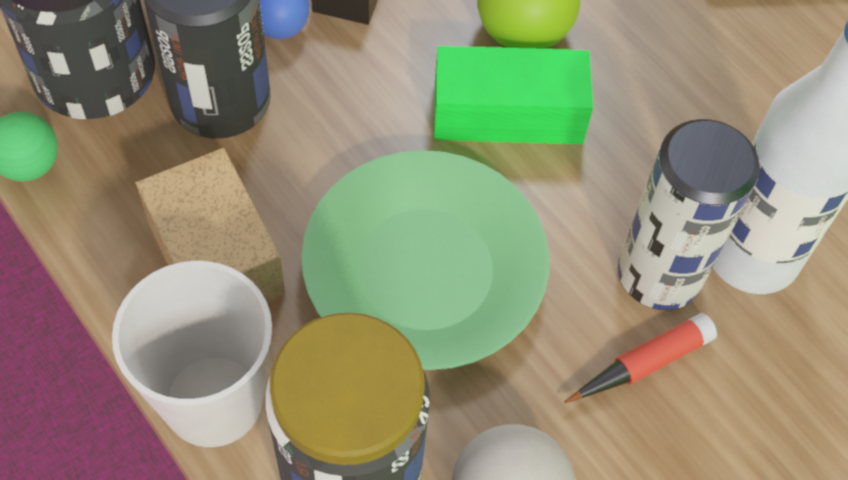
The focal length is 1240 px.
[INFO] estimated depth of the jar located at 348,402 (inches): 22.2
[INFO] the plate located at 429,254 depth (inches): 30.0
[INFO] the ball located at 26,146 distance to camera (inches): 29.5
